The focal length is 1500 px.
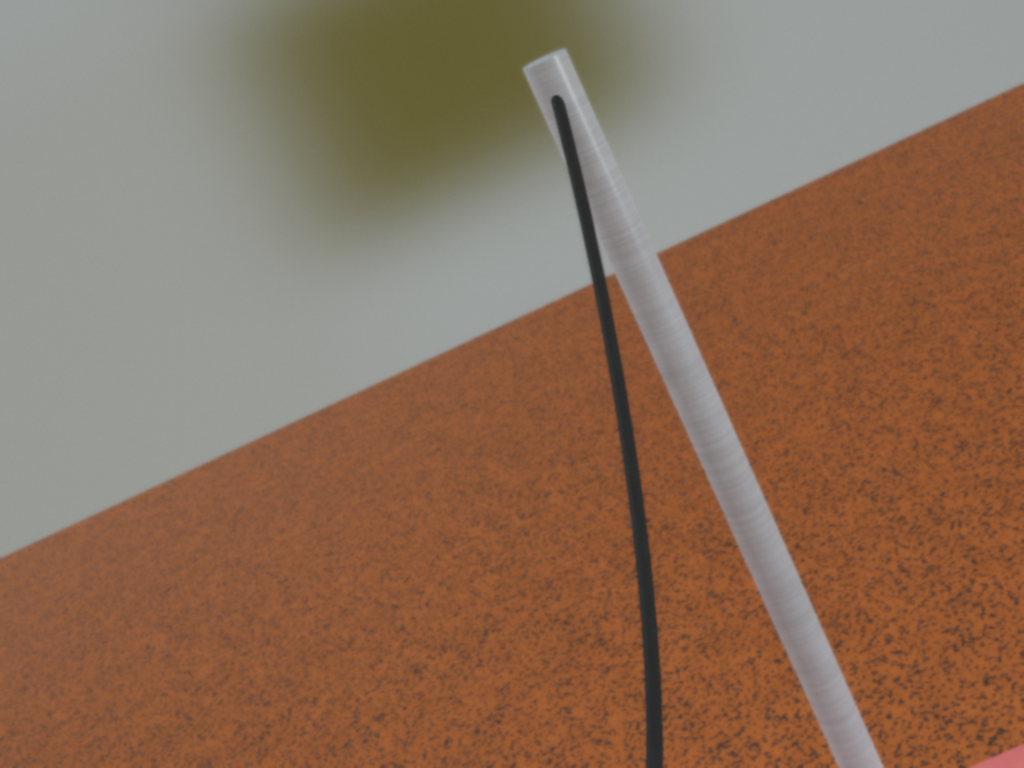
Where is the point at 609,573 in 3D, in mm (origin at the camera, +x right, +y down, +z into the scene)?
(185, 359, 2840)

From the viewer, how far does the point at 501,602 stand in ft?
9.632

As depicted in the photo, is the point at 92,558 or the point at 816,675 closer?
the point at 816,675

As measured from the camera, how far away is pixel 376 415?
4.551 m

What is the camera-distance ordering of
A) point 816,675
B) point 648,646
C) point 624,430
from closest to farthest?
1. point 648,646
2. point 624,430
3. point 816,675

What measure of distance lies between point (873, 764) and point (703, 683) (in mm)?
1741

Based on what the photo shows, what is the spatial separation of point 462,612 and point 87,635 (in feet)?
4.439

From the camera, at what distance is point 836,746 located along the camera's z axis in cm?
62.7

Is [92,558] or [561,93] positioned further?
[92,558]

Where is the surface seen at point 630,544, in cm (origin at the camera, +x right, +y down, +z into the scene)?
(23.1, 31.2, 291.6)

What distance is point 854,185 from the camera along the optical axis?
4.528 metres

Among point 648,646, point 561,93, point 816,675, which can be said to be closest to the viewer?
point 648,646

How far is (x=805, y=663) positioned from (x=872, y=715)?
1.541m

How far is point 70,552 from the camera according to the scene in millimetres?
4672

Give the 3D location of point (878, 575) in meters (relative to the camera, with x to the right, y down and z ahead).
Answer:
(0.587, 0.307, 2.399)

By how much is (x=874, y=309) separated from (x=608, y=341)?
3.109 m

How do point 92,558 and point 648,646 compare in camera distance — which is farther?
point 92,558

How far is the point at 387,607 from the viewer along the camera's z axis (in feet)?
10.381

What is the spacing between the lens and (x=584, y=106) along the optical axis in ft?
1.791

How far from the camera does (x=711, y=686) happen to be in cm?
231.8

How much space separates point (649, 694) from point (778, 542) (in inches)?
7.70

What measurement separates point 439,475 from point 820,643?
125.74 inches

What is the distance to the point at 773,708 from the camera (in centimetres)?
218.9
